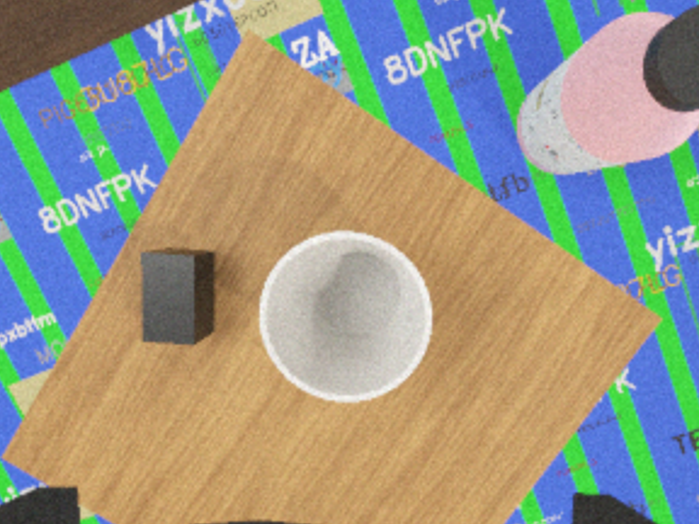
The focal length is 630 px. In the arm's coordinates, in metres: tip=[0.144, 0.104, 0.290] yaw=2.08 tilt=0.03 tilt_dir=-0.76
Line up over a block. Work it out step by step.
Block: pixel (178, 294)
Going straight down, the gripper lands at: (380, 300)
Gap right in the picture ~ -0.112 m
Gap up in the picture ~ 0.005 m
Picture right, in the arm's axes = (cos(yaw), sin(yaw)) = (cos(2.08), sin(2.08)) = (-0.487, 0.873)
Picture up, in the arm's axes = (-sin(yaw), cos(yaw)) = (-0.873, -0.487)
Move = gap right * picture right + gap up * picture up = -0.112 * (-0.487, 0.873) + 0.005 * (-0.873, -0.487) = (0.050, -0.100) m
Target = tip + move = (0.144, 0.104) + (0.050, -0.100) = (0.194, 0.004) m
Distance to move = sqrt(0.050**2 + (-0.100)**2) = 0.112 m
Already lined up (within 0.02 m)? 0.112 >= 0.02, so no
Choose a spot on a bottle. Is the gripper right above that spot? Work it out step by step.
Bottle: pixel (637, 88)
Going straight down, the gripper lands at: (380, 300)
Gap right in the picture ~ 0.092 m
Gap up in the picture ~ 0.099 m
Picture right, in the arm's axes = (cos(yaw), sin(yaw)) = (cos(2.08), sin(2.08)) = (-0.487, 0.873)
Picture up, in the arm's axes = (-sin(yaw), cos(yaw)) = (-0.873, -0.487)
Move = gap right * picture right + gap up * picture up = 0.092 * (-0.487, 0.873) + 0.099 * (-0.873, -0.487) = (-0.131, 0.032) m
Target = tip + move = (0.144, 0.104) + (-0.131, 0.032) = (0.013, 0.136) m
Distance to move = sqrt((-0.131)**2 + 0.032**2) = 0.135 m
Lined up (within 0.02 m)? 0.135 >= 0.02, so no
